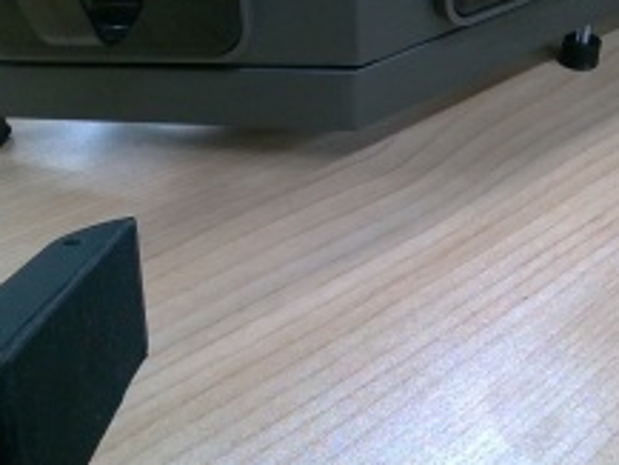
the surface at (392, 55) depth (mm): 161
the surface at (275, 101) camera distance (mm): 165
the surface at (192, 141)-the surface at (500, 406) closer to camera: surface at (500, 406)
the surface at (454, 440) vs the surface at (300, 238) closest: surface at (454, 440)
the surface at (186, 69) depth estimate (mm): 164
